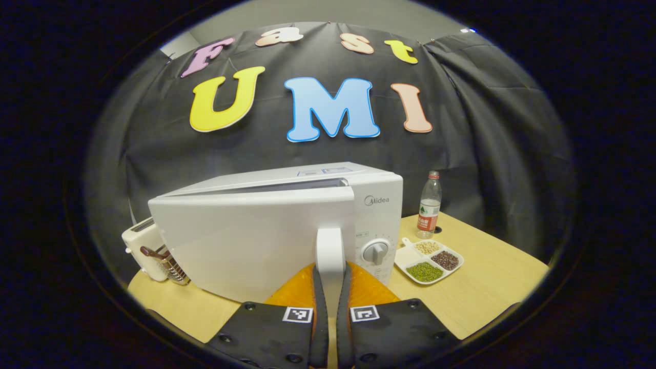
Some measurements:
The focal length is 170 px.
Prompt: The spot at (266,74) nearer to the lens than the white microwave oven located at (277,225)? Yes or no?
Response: no

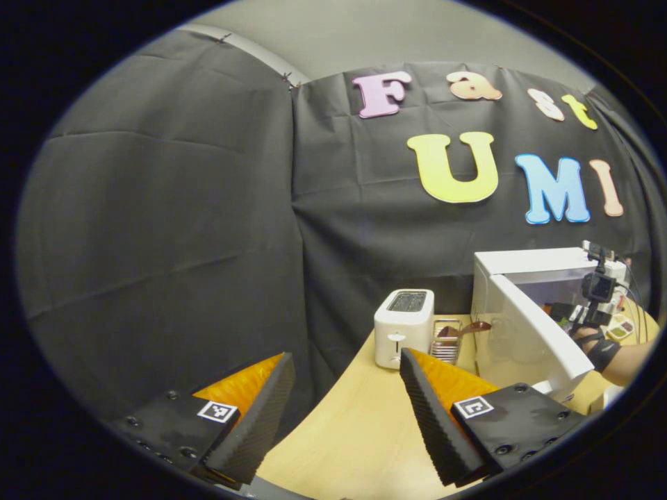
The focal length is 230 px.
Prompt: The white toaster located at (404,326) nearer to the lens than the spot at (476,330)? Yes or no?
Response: no

